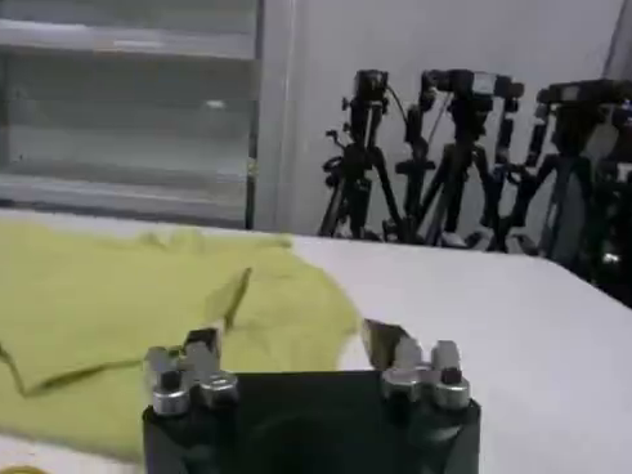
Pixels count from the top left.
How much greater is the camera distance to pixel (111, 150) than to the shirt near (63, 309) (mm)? 1022 mm
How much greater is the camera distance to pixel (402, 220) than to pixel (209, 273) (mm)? 717 mm
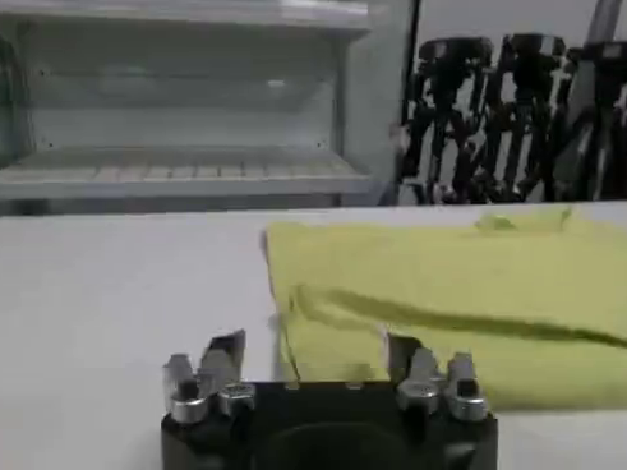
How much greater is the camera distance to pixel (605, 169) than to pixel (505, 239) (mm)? 791 mm
